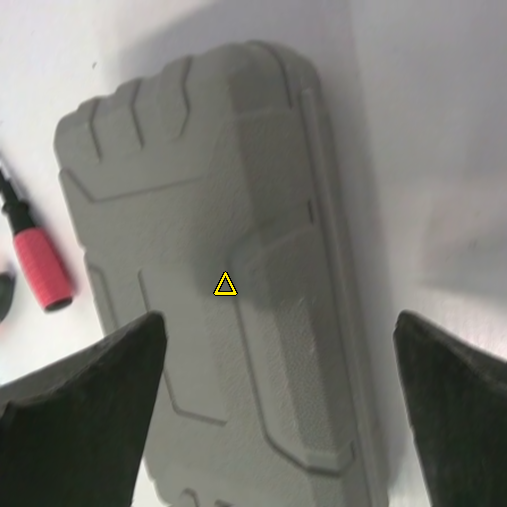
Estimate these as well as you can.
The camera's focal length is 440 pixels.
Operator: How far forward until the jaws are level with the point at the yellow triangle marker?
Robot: Approximately 0.014 meters.
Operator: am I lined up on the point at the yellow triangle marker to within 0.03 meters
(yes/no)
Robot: Yes.
